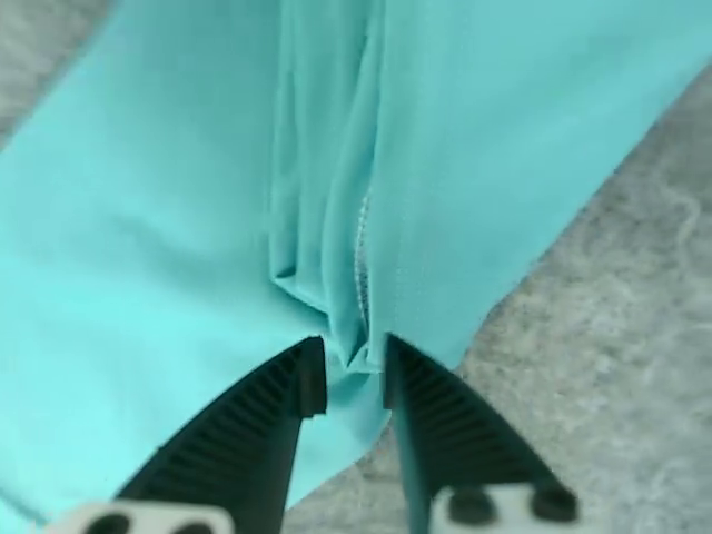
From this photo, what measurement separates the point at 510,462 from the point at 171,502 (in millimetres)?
55

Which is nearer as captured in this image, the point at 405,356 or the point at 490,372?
the point at 405,356

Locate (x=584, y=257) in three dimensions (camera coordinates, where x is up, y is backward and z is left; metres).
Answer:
(0.001, -0.148, -0.069)

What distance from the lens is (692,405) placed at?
16.8 cm

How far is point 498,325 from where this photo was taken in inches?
6.23

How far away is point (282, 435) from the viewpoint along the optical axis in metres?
0.100

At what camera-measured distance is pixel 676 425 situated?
17.2cm

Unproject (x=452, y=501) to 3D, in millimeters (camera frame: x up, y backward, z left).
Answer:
(-35, -74, -15)

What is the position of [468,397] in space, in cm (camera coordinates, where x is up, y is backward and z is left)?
(-2.8, -10.3, -2.5)

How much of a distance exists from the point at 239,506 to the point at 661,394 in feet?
0.490

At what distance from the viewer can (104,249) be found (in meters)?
0.162

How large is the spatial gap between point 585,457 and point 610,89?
12.7 centimetres

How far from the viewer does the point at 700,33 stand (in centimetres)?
11.3

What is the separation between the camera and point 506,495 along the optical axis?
0.075m

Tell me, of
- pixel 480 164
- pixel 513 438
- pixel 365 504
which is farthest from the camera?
pixel 365 504

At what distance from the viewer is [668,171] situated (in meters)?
0.136

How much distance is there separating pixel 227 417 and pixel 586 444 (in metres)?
0.135

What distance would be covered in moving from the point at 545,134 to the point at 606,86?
1.7 centimetres

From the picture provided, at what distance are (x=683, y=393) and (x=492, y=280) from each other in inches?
3.23

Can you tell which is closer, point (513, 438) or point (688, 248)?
point (513, 438)

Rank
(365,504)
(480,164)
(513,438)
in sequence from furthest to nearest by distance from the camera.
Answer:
(365,504)
(480,164)
(513,438)

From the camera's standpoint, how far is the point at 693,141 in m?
0.132
